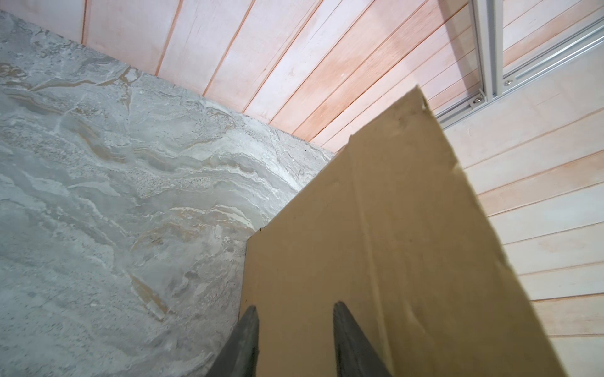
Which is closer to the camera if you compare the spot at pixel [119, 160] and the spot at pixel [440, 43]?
The spot at pixel [119, 160]
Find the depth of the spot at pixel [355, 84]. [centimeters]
43.7 centimeters
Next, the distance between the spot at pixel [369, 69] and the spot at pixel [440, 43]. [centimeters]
13.8 centimeters
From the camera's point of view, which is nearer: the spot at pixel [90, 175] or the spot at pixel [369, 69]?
The spot at pixel [90, 175]
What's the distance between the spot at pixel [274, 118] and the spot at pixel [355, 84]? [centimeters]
18.1 centimeters
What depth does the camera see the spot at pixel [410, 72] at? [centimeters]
44.8 centimeters
